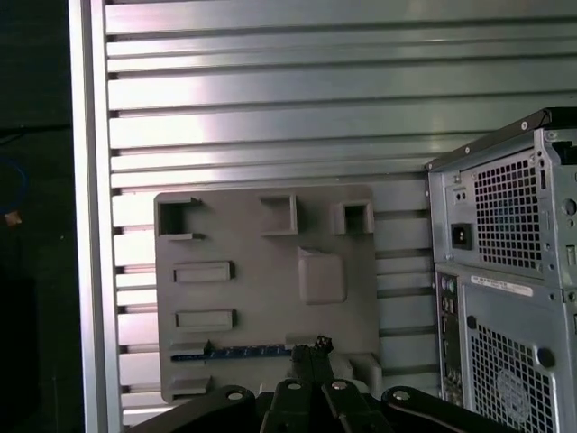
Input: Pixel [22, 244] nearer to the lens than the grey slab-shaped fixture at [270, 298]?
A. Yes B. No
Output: B
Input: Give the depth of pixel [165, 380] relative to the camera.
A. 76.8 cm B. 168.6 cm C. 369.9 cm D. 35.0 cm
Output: D
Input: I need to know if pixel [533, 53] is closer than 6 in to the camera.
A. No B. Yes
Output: A
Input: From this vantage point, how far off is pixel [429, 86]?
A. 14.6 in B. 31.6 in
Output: A
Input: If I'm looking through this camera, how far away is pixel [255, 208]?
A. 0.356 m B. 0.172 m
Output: A
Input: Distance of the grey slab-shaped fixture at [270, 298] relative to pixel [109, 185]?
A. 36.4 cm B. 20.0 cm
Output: B
